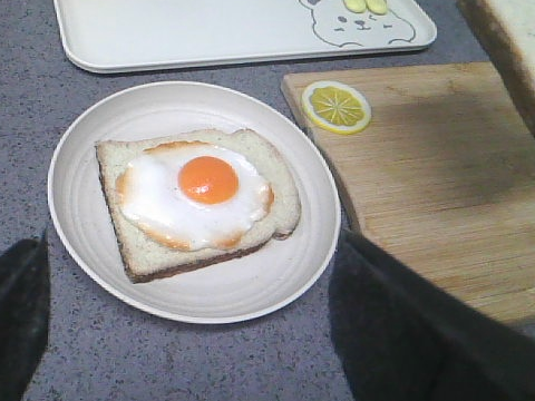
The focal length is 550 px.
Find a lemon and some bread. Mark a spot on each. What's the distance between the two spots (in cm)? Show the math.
Lemon: pixel (334, 106), depth ≈ 45.9 cm
Bread: pixel (148, 262), depth ≈ 33.6 cm
Offset in the image plane ≈ 18.0 cm
Depth offset = 45.9 - 33.6 = 12.3 cm
Straight-line distance = sqrt(offset in the image plane^2 + depth offset^2) = sqrt(18.0^2 + 12.3^2) = 21.8 cm
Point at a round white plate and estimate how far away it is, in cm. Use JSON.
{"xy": [247, 287], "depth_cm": 35.1}
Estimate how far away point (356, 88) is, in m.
0.485
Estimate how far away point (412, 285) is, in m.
0.086
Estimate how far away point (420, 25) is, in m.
0.578
